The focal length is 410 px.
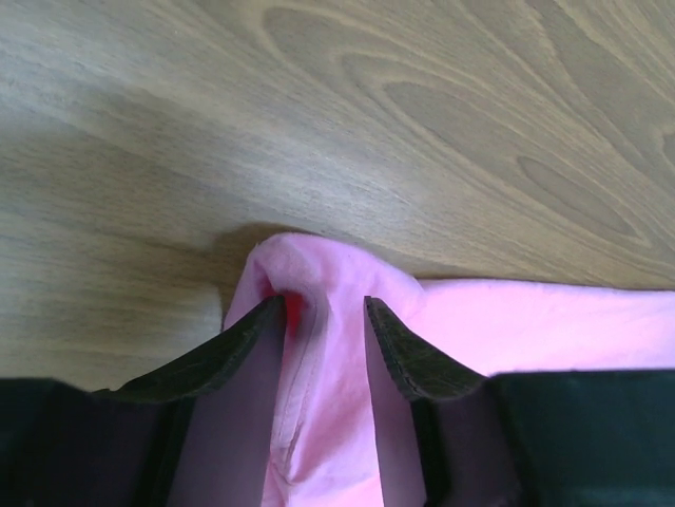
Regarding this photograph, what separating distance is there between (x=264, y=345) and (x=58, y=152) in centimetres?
8.9

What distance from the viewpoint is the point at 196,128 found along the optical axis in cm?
14.4

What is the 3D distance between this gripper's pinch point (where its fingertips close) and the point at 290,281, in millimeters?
16

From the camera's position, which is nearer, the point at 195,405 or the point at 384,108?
the point at 195,405

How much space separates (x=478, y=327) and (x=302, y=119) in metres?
0.15

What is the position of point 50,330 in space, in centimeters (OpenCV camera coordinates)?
(-9.8, 2.4, 13.7)

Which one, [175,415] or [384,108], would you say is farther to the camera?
[384,108]

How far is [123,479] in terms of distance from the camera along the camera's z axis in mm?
47

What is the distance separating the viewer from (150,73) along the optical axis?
133 mm

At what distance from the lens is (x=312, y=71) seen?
15.9 cm

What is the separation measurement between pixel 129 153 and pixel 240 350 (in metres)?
0.08

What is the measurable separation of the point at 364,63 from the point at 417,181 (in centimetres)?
5.8

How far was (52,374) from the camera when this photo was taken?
5.54 inches

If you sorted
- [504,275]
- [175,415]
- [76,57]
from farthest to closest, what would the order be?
1. [504,275]
2. [76,57]
3. [175,415]

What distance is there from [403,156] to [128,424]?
0.547 ft

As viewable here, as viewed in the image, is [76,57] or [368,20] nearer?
[76,57]

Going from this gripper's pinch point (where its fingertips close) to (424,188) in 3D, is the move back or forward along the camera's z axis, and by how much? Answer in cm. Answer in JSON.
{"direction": "forward", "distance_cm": 5.0}

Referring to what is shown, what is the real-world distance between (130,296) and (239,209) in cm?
5.0

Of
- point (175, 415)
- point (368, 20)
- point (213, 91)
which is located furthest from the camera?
point (368, 20)

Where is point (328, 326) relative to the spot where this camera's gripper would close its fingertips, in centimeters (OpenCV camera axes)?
(0.1, 1.1, 1.5)

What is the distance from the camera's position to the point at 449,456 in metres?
0.05

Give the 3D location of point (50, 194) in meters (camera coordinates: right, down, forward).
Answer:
(-0.091, -0.020, 0.128)

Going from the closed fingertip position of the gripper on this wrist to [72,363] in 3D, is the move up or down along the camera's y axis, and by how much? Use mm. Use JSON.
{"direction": "down", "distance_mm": 20}

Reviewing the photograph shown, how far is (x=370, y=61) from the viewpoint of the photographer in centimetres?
17.0

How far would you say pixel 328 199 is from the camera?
176 millimetres

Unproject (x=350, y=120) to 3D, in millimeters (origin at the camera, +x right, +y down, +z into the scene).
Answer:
(4, -58, 172)

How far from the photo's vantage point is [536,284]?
0.26 m
